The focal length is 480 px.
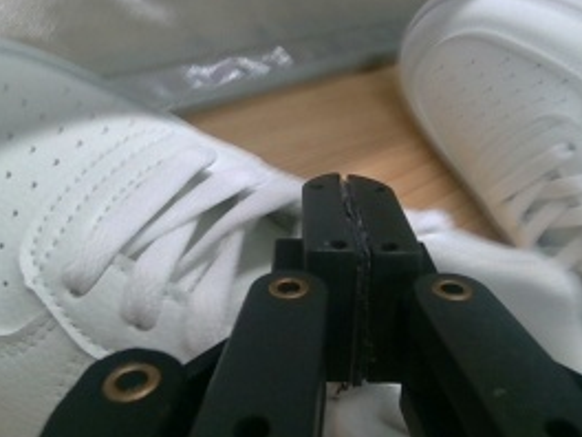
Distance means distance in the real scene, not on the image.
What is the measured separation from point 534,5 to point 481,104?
0.046 meters

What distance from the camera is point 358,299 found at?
8.7 cm

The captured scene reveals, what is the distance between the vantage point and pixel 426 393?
0.075 metres

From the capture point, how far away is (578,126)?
0.193m

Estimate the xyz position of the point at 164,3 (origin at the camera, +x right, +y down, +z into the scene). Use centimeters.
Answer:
(-6.5, -11.1, 25.1)

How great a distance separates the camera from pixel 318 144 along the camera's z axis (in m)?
0.244

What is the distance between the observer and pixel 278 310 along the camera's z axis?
72 millimetres

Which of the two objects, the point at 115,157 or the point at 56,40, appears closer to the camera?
the point at 115,157

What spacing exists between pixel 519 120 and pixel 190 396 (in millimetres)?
195

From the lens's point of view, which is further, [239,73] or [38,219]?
[239,73]

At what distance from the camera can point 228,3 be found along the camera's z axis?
0.269m

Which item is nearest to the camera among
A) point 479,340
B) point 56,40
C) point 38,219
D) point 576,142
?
point 479,340

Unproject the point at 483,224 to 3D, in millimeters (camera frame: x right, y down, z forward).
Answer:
(105, 3, 256)

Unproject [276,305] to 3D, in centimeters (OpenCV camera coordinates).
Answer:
(-0.2, 1.3, 7.3)

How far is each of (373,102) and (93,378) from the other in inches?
9.47

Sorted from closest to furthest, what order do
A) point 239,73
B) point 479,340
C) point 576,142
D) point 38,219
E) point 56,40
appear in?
point 479,340
point 38,219
point 576,142
point 56,40
point 239,73

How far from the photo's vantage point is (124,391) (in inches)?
2.40

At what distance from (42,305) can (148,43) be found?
14.9 centimetres

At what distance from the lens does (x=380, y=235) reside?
0.301 ft

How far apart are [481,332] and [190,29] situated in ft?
0.750

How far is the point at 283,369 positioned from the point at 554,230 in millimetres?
185

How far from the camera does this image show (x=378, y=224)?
0.096 metres

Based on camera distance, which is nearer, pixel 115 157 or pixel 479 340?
pixel 479 340
